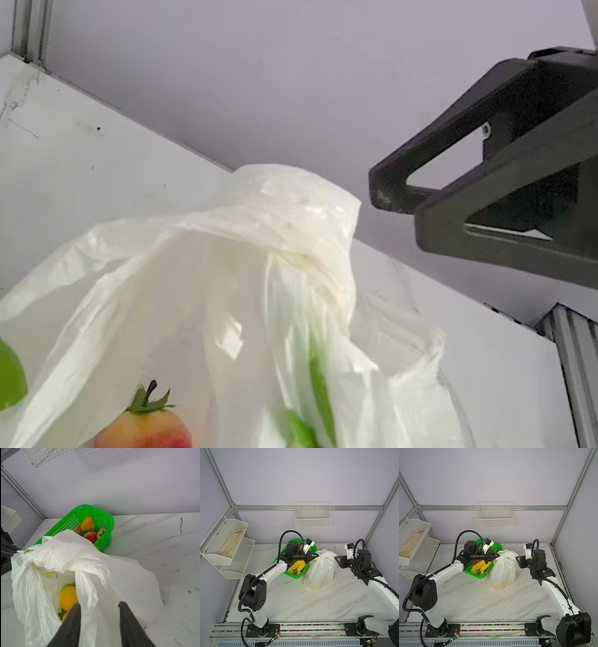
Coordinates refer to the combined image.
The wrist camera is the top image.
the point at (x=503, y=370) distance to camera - 0.593 metres
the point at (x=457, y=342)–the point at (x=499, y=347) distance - 0.053 metres
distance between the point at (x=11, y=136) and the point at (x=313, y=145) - 0.331 metres
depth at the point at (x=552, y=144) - 0.186 metres
